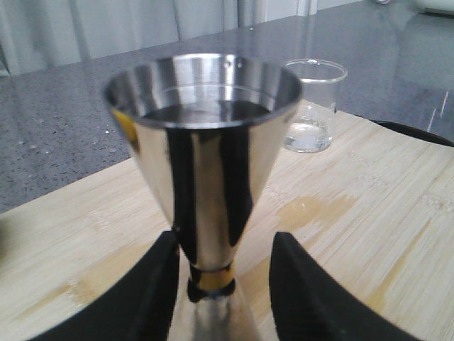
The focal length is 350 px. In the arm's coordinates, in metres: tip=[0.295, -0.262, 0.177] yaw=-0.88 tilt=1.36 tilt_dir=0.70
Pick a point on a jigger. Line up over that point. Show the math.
Jigger: pixel (206, 142)
Spot straight below the gripper: (226, 255)
Gap right in the picture ~ -0.003 m
Gap up in the picture ~ -0.024 m (measured parallel to the ground, though from here the point appears above the landing spot)
Picture right, in the arm's axes = (cos(yaw), sin(yaw)) = (cos(-0.88), sin(-0.88)) = (0.637, -0.771)
Picture up, in the arm's axes = (-sin(yaw), cos(yaw)) = (0.771, 0.637)
Move = gap right * picture right + gap up * picture up = -0.003 * (0.637, -0.771) + (-0.024) * (0.771, 0.637) = (-0.020, -0.013) m
Target = tip + move = (0.295, -0.262) + (-0.020, -0.013) = (0.275, -0.275) m
Distance to move = sqrt((-0.020)**2 + (-0.013)**2) = 0.024 m
Already lined up (within 0.02 m)? 0.024 >= 0.02, so no
